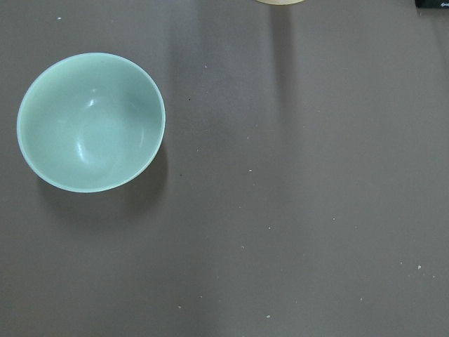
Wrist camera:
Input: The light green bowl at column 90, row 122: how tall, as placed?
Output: about 2.1 in
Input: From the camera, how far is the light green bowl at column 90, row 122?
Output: about 14.0 in
